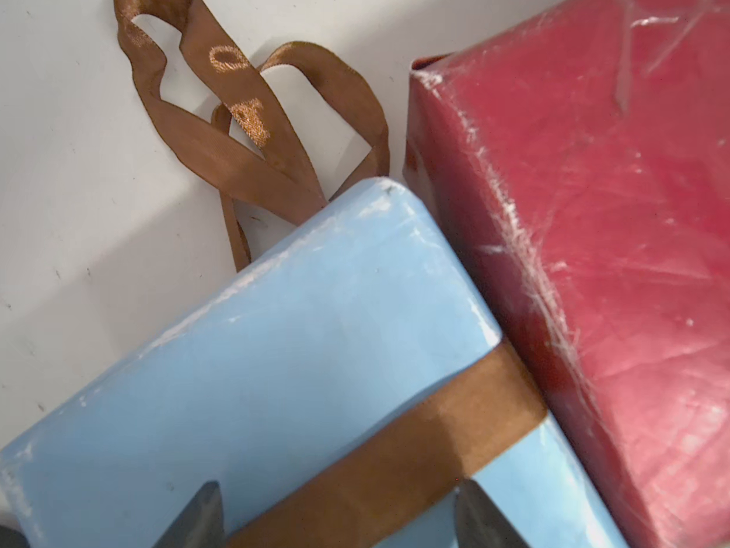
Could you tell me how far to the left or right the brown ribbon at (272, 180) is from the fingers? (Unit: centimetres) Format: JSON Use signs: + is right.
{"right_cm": -1.5}
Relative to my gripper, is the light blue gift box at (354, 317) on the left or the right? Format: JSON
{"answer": "right"}
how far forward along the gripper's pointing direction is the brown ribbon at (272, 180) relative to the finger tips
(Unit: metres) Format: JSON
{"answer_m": 0.104}
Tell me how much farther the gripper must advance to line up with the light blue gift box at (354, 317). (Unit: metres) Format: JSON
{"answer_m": 0.018}
